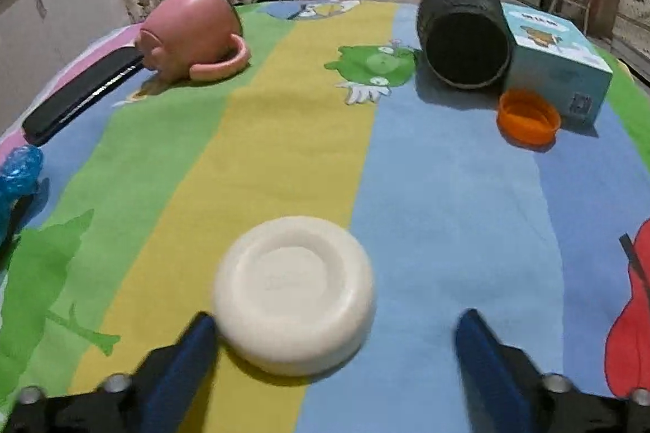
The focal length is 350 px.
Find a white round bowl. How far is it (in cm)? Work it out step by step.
Location: (295, 293)
Edges: (211, 296), (374, 296)
Size in pixels = 374 - 211 = 163 px
True size ≈ 5.6 cm
Depth = focal length × true size / size in pixels = 350 × 5.6 / 163 = 12.0 cm
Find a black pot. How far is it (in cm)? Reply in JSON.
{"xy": [466, 39], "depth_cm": 17.5}
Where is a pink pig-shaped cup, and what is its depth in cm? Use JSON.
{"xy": [192, 30], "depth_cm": 21.8}
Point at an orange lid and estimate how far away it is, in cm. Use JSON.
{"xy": [530, 120], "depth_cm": 18.0}
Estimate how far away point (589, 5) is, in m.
1.48
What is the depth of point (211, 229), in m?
0.15
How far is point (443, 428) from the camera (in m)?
0.09
